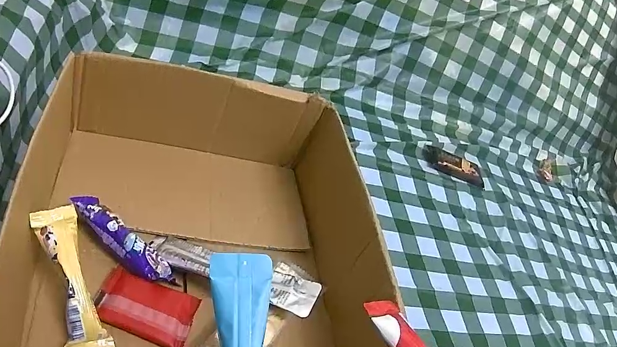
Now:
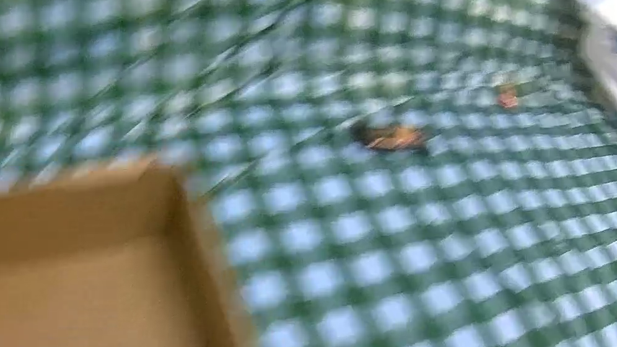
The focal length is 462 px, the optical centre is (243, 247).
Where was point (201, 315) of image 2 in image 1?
[308, 225]
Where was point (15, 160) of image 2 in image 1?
hidden
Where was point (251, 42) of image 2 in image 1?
[364, 56]
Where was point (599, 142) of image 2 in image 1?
[610, 231]
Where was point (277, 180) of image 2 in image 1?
[364, 163]
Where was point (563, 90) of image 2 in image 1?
[589, 182]
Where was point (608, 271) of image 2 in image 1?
[600, 320]
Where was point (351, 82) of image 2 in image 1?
[429, 116]
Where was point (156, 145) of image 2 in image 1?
hidden
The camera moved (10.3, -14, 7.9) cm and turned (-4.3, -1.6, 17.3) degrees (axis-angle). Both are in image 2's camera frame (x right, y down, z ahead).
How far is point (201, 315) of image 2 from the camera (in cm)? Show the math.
Match in image 1: (308, 225)
Lens distortion: small
Without the rotation = (308, 225) rotated by (4.3, 1.6, -17.3) degrees = (307, 170)
Shift in y = 170 - 315 = -145 px
Pixels from centre = 170 - 247 = -77 px
Depth = (focal length * move down - pixels from centre * move ahead) / shift = (462 * (-14) - (-77) * 7.9) / (-145) = (-6468 - (-608.3)) / (-145) = -5859.7 / (-145) = 40.4 cm
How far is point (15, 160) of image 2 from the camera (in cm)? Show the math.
Match in image 1: hidden, so can't triangulate
Depth ~ 56.3 cm
